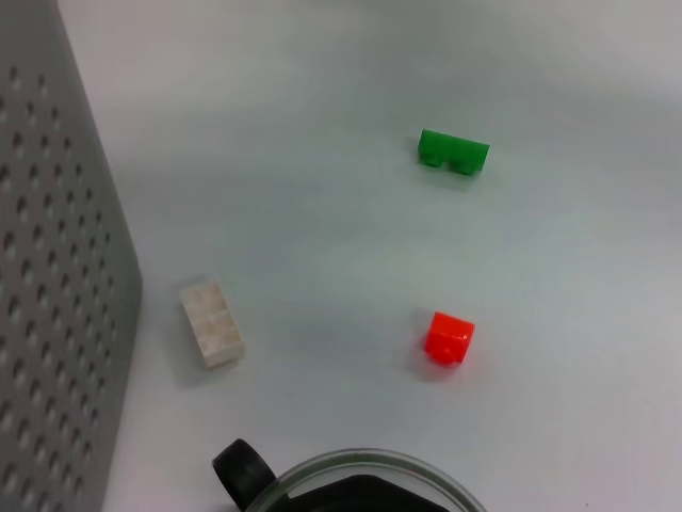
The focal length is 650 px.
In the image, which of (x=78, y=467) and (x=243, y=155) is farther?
(x=243, y=155)

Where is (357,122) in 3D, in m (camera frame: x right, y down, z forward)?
(0.012, -0.071, 0.335)

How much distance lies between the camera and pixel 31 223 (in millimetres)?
153

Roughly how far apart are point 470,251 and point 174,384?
0.137m

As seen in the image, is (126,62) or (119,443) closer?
(119,443)

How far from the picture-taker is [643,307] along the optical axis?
27.1 centimetres

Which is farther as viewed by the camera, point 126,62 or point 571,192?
point 126,62

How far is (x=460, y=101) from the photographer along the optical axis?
345 millimetres

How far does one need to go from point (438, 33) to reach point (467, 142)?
0.109m

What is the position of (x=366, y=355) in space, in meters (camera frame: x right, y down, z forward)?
(0.012, 0.038, 0.255)

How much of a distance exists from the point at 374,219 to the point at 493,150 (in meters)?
0.076

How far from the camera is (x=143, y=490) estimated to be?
8.81 inches

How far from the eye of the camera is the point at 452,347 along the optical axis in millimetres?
245

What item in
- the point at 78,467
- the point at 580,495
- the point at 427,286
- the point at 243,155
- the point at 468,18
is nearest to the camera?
the point at 78,467

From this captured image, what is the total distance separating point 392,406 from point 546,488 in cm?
5.9

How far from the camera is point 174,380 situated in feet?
0.813

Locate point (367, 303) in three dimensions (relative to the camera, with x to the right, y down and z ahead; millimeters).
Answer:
(14, 18, 270)

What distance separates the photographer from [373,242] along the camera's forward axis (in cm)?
28.9

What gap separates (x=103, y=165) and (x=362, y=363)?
0.119 meters

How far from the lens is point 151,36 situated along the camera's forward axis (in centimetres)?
37.5

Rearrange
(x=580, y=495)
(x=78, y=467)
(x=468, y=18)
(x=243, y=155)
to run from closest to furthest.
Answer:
1. (x=78, y=467)
2. (x=580, y=495)
3. (x=243, y=155)
4. (x=468, y=18)

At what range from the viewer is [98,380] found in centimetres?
19.9

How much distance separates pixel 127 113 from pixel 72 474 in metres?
0.209
